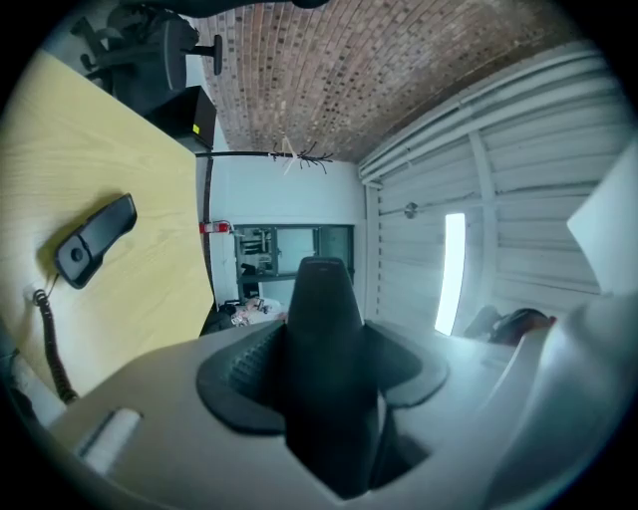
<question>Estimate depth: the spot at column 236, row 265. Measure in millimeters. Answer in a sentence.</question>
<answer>Measured from the camera, the spot at column 236, row 265 is 2231 mm away.</answer>
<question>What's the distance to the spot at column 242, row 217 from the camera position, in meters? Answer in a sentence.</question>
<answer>Looking through the camera, the spot at column 242, row 217 is about 2.072 m away.</answer>
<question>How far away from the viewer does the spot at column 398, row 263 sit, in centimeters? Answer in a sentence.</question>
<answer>The spot at column 398, row 263 has a depth from the camera of 219.1 cm.</answer>
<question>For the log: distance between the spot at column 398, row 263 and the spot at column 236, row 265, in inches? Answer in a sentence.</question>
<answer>The spot at column 398, row 263 and the spot at column 236, row 265 are 101.1 in apart.</answer>
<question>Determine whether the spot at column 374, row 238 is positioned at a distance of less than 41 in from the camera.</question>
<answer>no</answer>
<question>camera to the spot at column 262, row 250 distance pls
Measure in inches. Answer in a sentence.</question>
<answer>The range from the camera to the spot at column 262, row 250 is 93.2 in.</answer>
